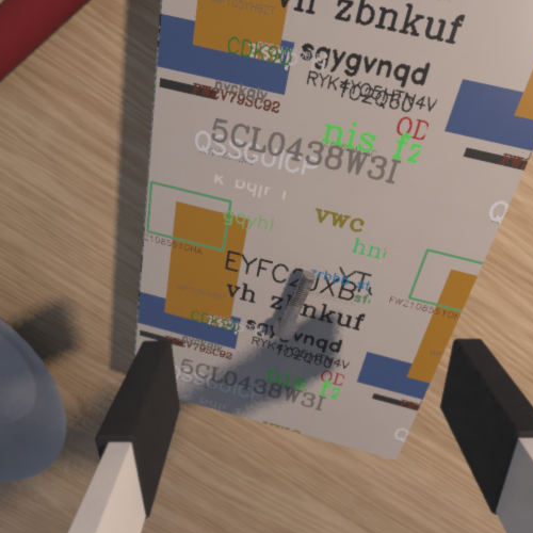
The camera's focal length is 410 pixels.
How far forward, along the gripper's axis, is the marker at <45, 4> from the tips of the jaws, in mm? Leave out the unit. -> 89
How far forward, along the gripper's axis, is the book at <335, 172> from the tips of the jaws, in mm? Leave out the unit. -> 54
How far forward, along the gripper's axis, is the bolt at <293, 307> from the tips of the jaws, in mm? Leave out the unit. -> 47
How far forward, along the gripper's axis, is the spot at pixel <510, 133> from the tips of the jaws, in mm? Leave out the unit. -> 45
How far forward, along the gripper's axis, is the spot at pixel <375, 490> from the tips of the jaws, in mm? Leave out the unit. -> 74
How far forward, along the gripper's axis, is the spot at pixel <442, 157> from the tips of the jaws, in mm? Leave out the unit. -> 48
